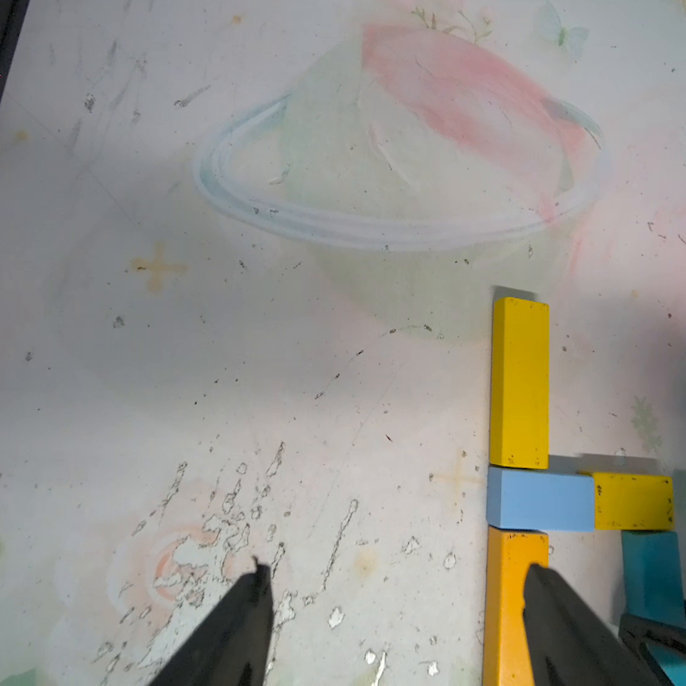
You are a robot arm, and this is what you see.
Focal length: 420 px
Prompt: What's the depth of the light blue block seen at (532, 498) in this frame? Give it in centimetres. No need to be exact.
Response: I'd say 23 cm.

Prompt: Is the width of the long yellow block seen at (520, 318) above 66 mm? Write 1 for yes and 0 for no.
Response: 0

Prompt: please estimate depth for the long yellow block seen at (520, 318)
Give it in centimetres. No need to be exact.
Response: Roughly 24 cm from the viewpoint.

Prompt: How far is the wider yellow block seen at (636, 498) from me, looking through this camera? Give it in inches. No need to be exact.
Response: I'd say 10 in.

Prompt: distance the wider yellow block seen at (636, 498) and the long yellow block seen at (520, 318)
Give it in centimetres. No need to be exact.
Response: The distance is about 12 cm.

